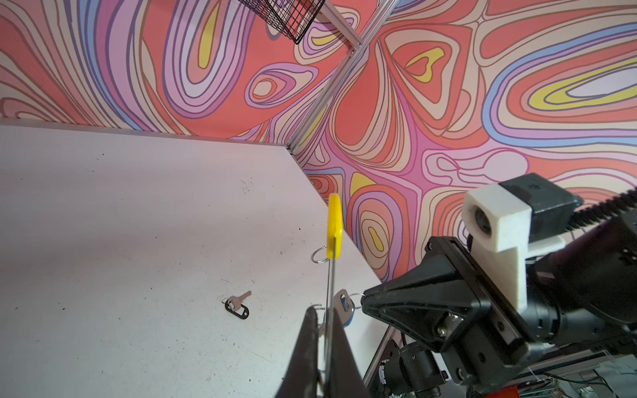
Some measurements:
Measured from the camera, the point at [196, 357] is 0.343 metres away.
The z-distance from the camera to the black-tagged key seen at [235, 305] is 0.421 metres.
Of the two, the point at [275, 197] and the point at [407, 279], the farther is the point at [275, 197].
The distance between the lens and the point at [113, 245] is 0.365 metres.
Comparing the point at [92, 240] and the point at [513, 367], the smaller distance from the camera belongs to the point at [513, 367].
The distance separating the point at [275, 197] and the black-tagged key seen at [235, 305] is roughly 0.336 metres.
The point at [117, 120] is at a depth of 0.514 metres.
